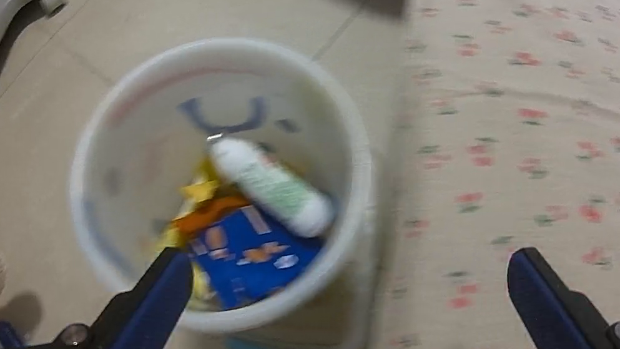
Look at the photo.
From the camera's view, does the white bin seen at [140, 148] sit to the right or to the left of the white bottle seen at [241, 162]?
A) left
B) right
=> A)
Does the width of the white bottle exceed 2 cm?
A) Yes
B) No
=> A)
